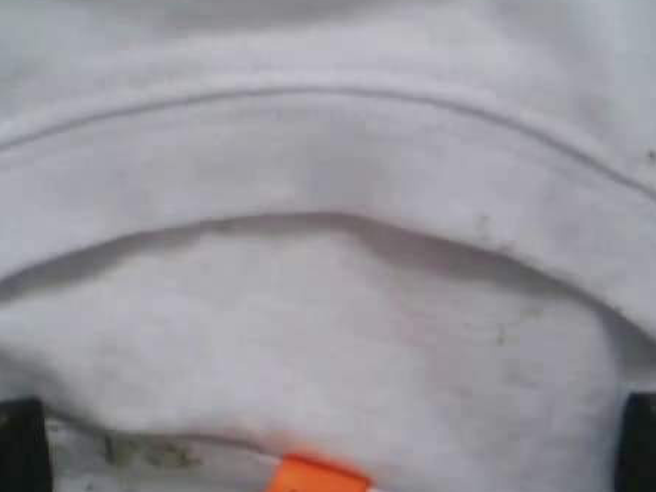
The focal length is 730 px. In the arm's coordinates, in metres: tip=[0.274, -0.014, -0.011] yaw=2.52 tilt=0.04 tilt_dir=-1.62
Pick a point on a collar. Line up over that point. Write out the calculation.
Collar: at (330, 331)
Going straight down, the gripper lands at: (337, 449)
Gap right in the image ≈ -0.001 m
Gap up in the image ≈ 0.020 m
Image right, in the arm's axes = (cos(yaw), sin(yaw)) = (cos(2.52), sin(2.52)) = (-0.813, 0.582)
Image up, in the arm's axes = (-sin(yaw), cos(yaw)) = (-0.582, -0.813)
Move = gap right × image right + gap up × image up = -0.001 × (-0.813, 0.582) + 0.020 × (-0.582, -0.813) = (-0.011, -0.017) m
New position = tip + move = (0.274, -0.014) + (-0.011, -0.017) = (0.263, -0.031) m
Distance to move = √((-0.011)² + (-0.017)²) = 0.02025 m
Lined up already (within 0.02 m)? 0.02025 ≥ 0.02, so no
